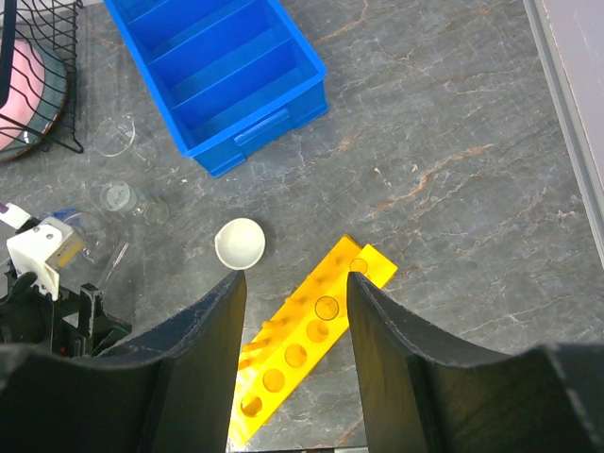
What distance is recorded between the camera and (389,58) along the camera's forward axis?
1.688ft

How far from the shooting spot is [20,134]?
1.739ft

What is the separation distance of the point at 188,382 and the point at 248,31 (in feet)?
1.84

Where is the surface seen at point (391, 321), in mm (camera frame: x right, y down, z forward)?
(23, 23, 91)

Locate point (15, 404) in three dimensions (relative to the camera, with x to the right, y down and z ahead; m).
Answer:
(-0.026, 0.016, 0.033)

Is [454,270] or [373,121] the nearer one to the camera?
[454,270]

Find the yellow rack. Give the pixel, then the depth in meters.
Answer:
(307,332), 0.360 meters

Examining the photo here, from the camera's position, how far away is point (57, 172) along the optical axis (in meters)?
0.56

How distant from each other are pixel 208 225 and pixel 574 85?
19.61 inches

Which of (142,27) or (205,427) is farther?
(142,27)

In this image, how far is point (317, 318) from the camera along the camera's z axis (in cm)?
36.2

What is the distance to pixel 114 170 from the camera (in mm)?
544

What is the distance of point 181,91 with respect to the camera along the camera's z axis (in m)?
0.55

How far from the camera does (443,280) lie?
1.436 feet

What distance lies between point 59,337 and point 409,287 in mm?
389

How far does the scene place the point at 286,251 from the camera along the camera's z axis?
475mm

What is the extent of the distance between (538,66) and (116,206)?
22.14 inches

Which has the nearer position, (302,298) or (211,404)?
(211,404)
